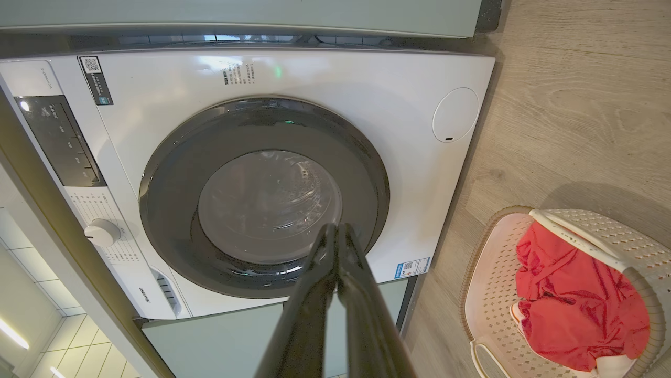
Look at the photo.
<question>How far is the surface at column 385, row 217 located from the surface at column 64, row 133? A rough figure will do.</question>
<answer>I'd say 62 cm.</answer>
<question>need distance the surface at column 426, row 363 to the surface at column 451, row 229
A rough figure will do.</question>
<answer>Roughly 56 cm in a straight line.</answer>
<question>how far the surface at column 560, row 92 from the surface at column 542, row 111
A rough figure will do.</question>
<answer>I'd say 4 cm.</answer>
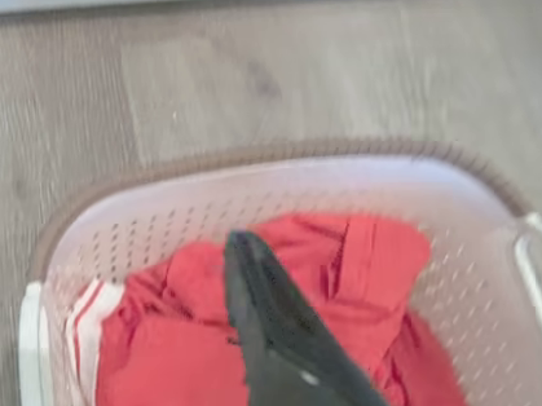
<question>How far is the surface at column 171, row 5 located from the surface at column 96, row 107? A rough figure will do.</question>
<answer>I'd say 13 cm.</answer>
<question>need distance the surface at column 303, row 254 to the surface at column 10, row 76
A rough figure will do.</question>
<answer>Roughly 29 cm in a straight line.</answer>
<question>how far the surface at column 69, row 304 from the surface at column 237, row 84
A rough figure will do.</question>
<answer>I'd say 28 cm.</answer>
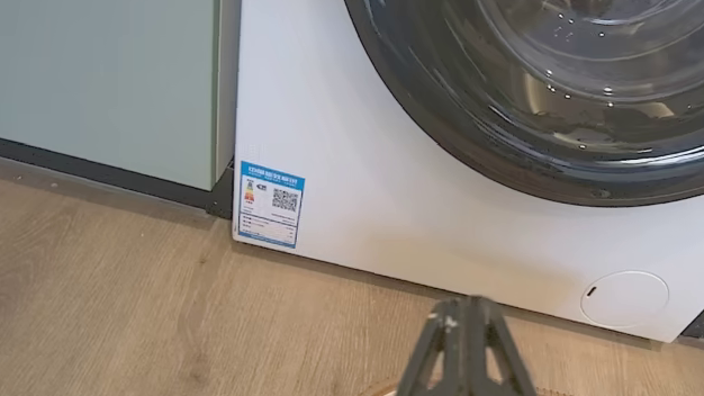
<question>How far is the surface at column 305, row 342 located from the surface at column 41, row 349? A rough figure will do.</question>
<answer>I'd say 25 cm.</answer>
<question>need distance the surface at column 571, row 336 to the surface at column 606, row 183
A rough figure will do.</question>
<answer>Roughly 29 cm in a straight line.</answer>
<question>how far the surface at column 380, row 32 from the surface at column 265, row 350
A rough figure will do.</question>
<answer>I'd say 36 cm.</answer>
